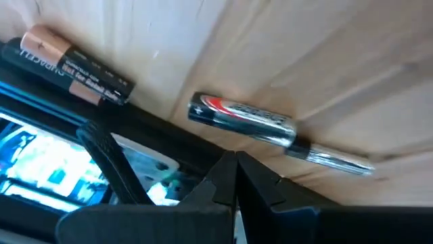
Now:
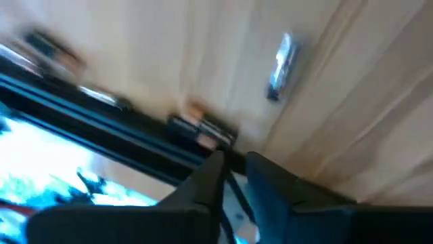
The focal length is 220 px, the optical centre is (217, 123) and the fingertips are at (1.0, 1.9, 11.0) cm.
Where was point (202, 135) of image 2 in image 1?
[73, 82]
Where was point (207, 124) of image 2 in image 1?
[74, 68]
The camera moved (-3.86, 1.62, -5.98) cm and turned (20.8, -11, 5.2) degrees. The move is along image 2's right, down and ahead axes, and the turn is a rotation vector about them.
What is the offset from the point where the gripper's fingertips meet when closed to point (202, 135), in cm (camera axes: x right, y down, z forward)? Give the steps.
In image 1: (73, 82)
Lens distortion: small
Without the rotation = (73, 82) rotated by (-20.8, 11, -5.2) degrees = (127, 173)
Shift in x = 127 − 202 = -75 px
Pixels from centre = 127 − 217 = -90 px
Depth = (focal length × move right − pixels from centre × move ahead) ÷ shift = (220 × (-3.86) − (-90) × (-5.98)) ÷ (-75) = (-849.2 − 538.2) ÷ (-75) = -1387.4 ÷ (-75) = 18.5 cm
Right of the camera = (x − centre x) × depth ÷ focal length = (202 − 217) × 18.5 ÷ 220 = -1.3 cm
Down from the camera = (y − centre y) × depth ÷ focal length = (135 − 123) × 18.5 ÷ 220 = 1.0 cm
From the fingertips = (right, down, depth) − fingertips = (-1.3, 1.0, 18.5) − (1.0, 1.9, 11.0) = (-2.3, -0.9, 7.5) cm
Would closing now pinch that exact spot? no
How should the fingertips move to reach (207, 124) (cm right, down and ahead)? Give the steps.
In image 1: (74, 68)
Lens distortion: small
Without the rotation = (74, 68) rotated by (-20.8, 11, -5.2) degrees = (129, 161)
Shift in x = 129 − 207 = -78 px
Pixels from centre = 129 − 217 = -88 px
Depth = (focal length × move right − pixels from centre × move ahead) ÷ shift = (220 × (-3.86) − (-88) × (-5.98)) ÷ (-78) = (-849.2 − 526.24) ÷ (-78) = -1375.44 ÷ (-78) = 17.6 cm
Right of the camera = (x − centre x) × depth ÷ focal length = (207 − 217) × 17.6 ÷ 220 = -0.8 cm
Down from the camera = (y − centre y) × depth ÷ focal length = (124 − 123) × 17.6 ÷ 220 = 0.1 cm
From the fingertips = (right, down, depth) − fingertips = (-0.8, 0.1, 17.6) − (1.0, 1.9, 11.0) = (-1.8, -1.8, 6.6) cm
Would closing now pinch that exact spot? no
